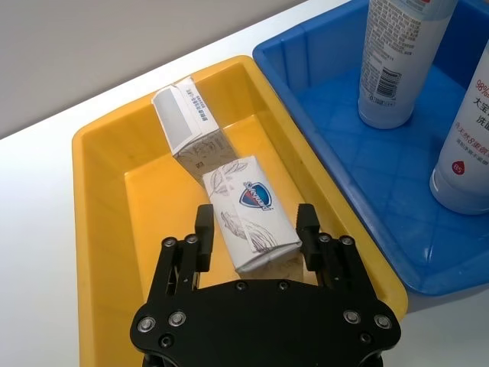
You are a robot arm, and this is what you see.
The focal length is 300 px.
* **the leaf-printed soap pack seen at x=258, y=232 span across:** 34 millimeters
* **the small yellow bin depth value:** 309 millimeters
